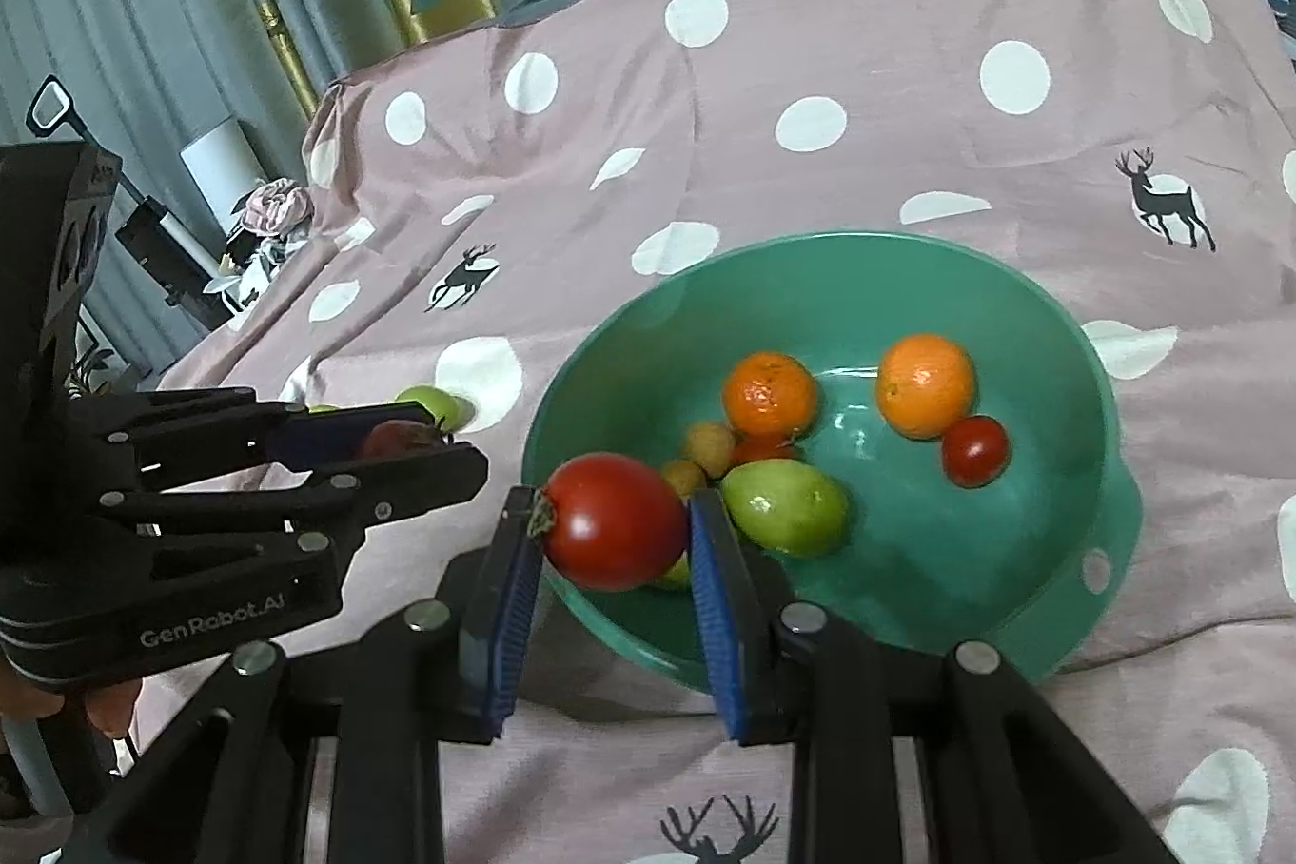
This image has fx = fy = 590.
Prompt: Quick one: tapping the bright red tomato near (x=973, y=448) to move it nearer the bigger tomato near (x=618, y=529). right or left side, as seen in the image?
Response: Right.

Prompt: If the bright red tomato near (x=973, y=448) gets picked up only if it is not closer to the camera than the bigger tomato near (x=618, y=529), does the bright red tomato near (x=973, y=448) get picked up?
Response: Yes.

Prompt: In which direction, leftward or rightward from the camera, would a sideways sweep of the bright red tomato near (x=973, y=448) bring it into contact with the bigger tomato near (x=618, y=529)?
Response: Leftward.

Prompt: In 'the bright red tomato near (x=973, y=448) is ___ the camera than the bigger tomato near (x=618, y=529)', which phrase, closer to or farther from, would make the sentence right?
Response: Farther from.

